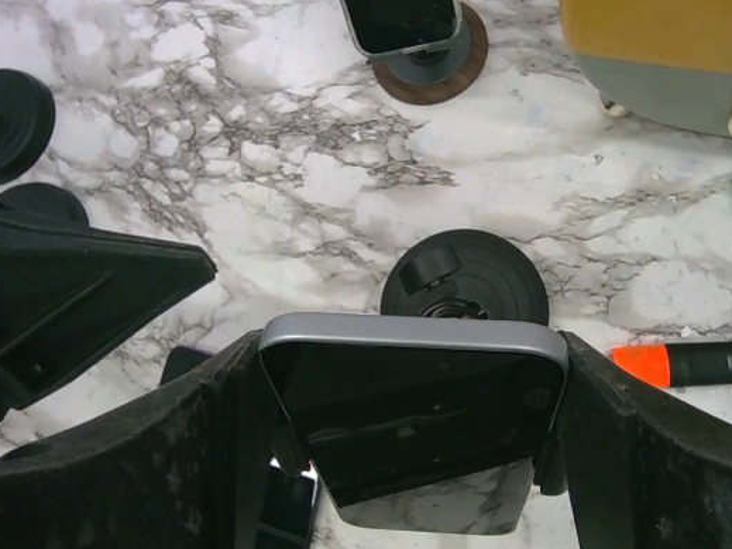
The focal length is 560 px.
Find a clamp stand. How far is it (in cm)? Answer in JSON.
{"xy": [17, 103], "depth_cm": 49.7}
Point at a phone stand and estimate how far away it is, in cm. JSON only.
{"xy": [428, 78], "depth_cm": 42.4}
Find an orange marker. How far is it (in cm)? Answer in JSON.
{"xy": [684, 364], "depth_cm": 34.0}
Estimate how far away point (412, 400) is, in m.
0.135
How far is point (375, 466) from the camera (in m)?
0.160
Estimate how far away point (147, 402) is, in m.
0.094
